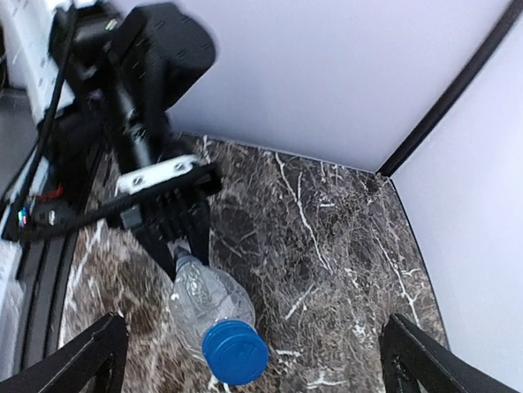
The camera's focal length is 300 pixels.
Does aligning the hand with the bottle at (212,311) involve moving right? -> no
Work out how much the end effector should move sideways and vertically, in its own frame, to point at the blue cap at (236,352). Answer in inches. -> 0.4 left, then 1.7 down
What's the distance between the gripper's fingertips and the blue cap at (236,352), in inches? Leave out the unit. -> 1.8
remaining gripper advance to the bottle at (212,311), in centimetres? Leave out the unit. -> 6.1
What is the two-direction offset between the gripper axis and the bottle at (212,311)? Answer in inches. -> 1.0 left, then 2.4 down
